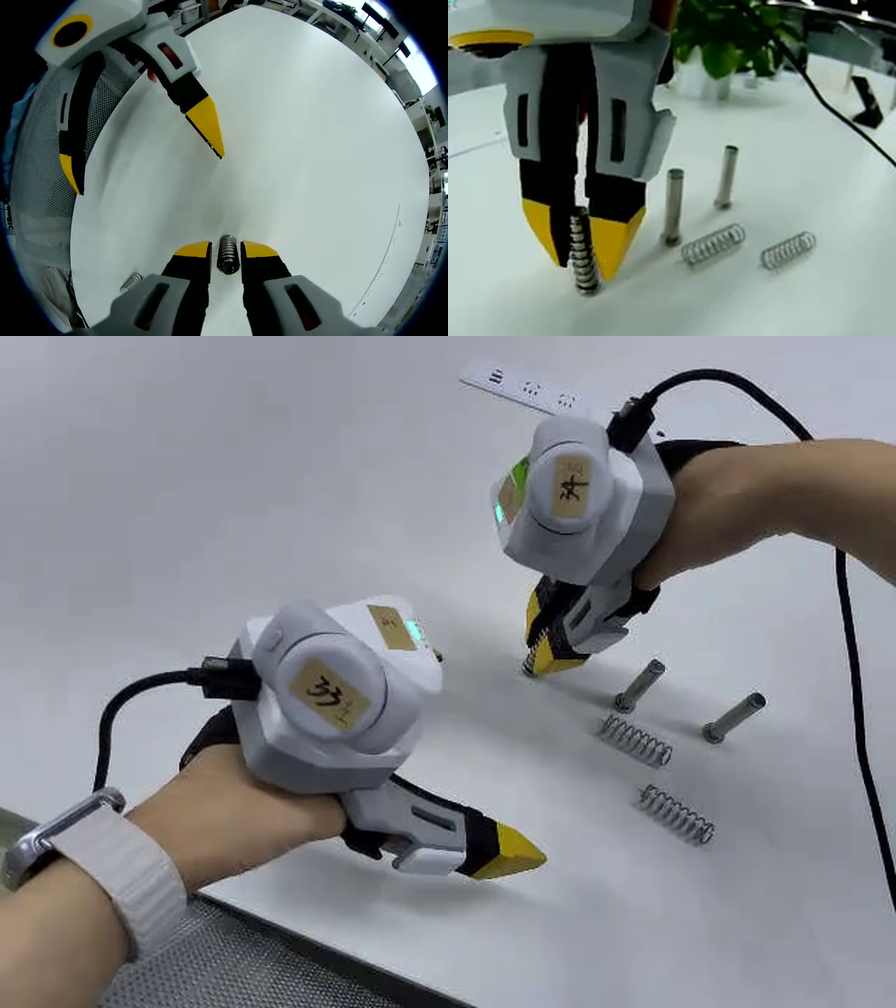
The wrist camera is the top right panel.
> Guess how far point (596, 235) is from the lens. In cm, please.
15.8 centimeters from the camera.
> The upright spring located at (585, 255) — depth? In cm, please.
I'd say 17.4 centimeters.
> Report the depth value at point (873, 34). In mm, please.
The depth is 4595 millimeters.
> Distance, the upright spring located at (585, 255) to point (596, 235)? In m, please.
0.025 meters
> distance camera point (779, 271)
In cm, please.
The camera is 21.6 centimeters from point (779, 271).
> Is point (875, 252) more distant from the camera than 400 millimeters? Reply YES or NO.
NO
